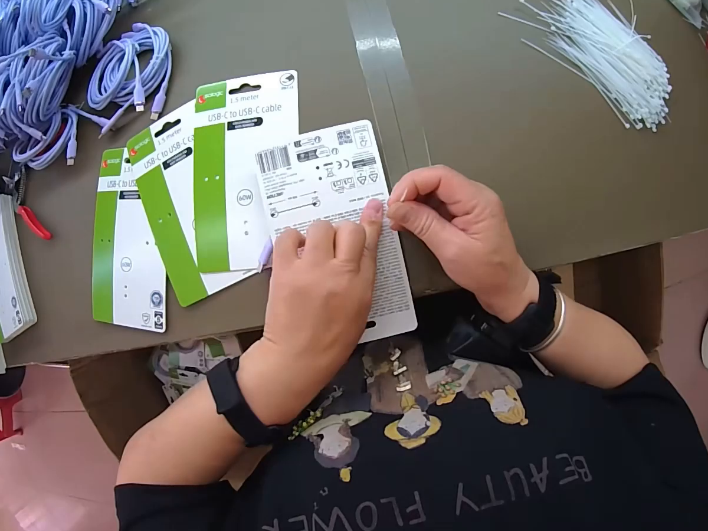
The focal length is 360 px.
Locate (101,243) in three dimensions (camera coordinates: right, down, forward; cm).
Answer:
(-26.2, -2.5, 30.7)

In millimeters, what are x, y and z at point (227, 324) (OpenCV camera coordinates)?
(-115, 53, 312)

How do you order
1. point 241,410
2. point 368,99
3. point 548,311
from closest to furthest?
point 241,410 < point 548,311 < point 368,99

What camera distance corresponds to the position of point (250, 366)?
9.09 inches

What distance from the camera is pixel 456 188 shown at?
0.744ft

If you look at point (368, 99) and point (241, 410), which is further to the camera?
point (368, 99)

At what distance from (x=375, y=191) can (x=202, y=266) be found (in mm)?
165

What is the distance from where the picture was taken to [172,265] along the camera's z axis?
30.5 cm

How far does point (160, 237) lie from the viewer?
0.305 m

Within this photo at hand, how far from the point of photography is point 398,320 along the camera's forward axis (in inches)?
11.77

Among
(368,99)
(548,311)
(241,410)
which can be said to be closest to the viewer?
(241,410)

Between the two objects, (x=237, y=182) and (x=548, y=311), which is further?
(x=237, y=182)

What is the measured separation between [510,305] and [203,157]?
0.289 metres

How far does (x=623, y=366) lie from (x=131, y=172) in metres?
0.502

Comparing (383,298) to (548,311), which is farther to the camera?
(383,298)

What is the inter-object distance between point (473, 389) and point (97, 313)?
14.45 inches

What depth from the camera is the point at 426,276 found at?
0.309 meters

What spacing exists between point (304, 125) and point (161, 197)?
0.149 m

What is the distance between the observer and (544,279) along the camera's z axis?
25.6 centimetres

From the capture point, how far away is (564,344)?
0.837 feet

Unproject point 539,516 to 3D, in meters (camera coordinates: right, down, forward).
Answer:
(0.108, 0.147, 0.153)

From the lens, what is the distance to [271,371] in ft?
0.743

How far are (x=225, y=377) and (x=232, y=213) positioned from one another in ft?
0.471
